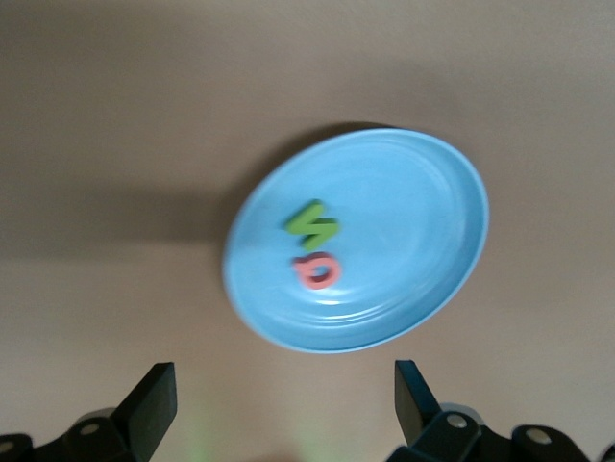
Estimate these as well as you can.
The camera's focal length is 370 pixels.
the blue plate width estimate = 7.7 inches
